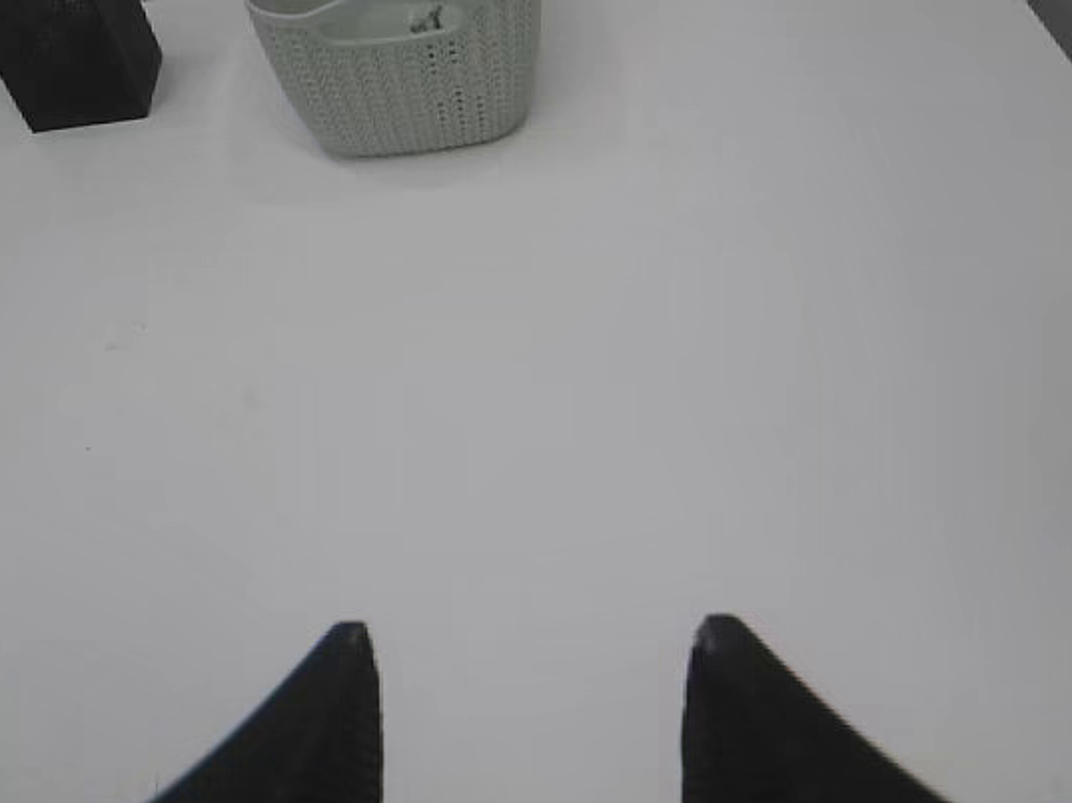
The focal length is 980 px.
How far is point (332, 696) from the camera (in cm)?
9.7
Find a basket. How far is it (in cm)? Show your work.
Location: (386, 78)
Edges: (278, 77), (532, 77)
Span in the image = 532 - 278 = 254 px
Actual span ~ 13.2 cm
Depth = focal length * actual span / span in the image = 980 * 13.2 / 254 = 50.9 cm
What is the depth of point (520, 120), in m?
0.551
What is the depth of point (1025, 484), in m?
0.386
